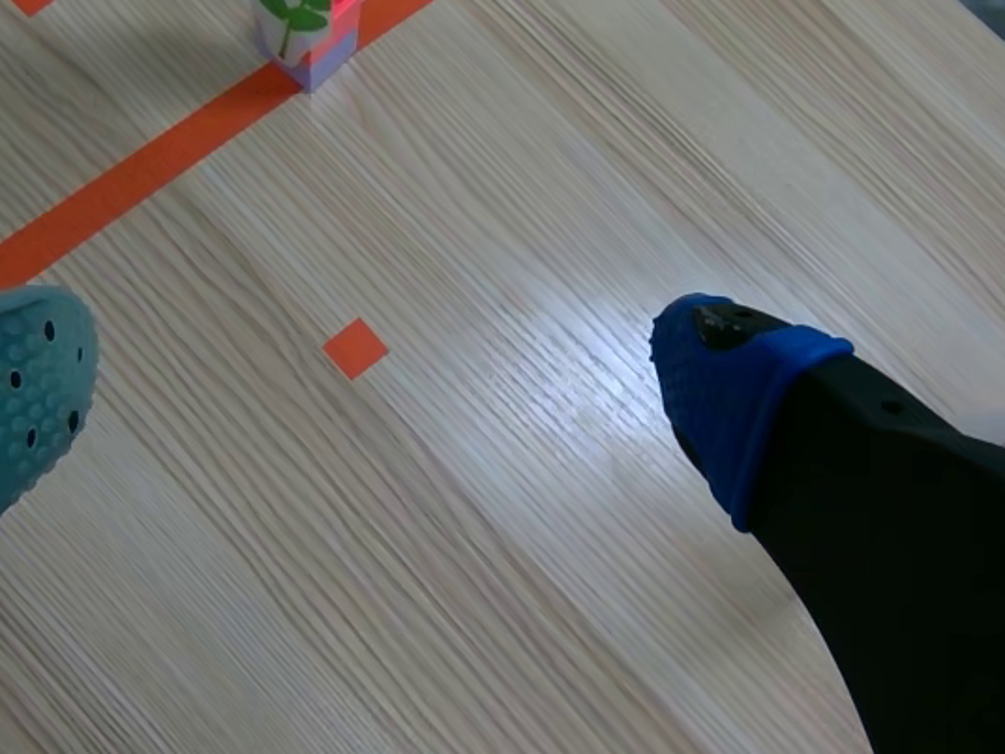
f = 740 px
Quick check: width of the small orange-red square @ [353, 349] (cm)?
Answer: For the small orange-red square @ [353, 349], the width is 2.0 centimeters.
